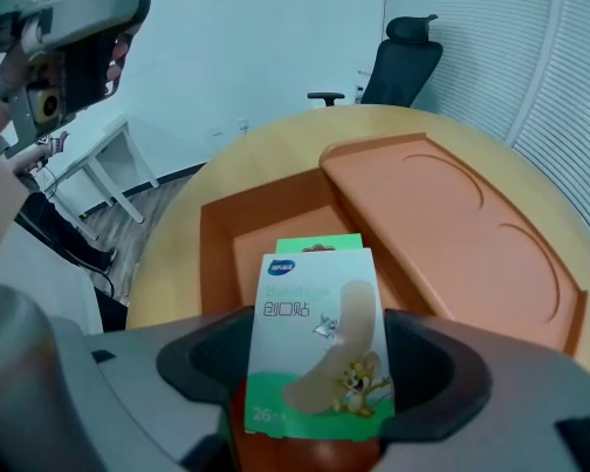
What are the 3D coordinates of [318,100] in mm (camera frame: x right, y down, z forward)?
(179, -1222, 1331)

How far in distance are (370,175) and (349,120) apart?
1.125ft

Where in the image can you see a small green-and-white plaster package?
(318,342)

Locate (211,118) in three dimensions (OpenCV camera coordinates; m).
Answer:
(-0.779, -1.018, 1.353)

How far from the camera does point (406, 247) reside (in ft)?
0.33

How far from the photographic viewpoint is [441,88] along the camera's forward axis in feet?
1.81

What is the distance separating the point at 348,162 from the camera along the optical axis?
15.4 centimetres

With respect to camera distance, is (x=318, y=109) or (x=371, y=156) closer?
(x=371, y=156)

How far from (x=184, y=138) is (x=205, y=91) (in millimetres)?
486

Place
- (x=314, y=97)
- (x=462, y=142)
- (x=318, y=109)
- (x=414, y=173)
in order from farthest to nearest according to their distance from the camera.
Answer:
(x=314, y=97) → (x=318, y=109) → (x=462, y=142) → (x=414, y=173)

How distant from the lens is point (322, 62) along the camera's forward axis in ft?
3.51

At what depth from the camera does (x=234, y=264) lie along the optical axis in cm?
18.7

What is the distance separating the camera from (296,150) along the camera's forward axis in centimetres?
30.6

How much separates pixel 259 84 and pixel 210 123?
0.55m

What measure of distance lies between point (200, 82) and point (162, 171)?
3.279ft

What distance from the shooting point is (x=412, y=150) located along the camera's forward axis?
15.2 cm

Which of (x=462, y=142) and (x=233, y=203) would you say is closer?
(x=233, y=203)

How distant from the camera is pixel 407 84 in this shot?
568 mm
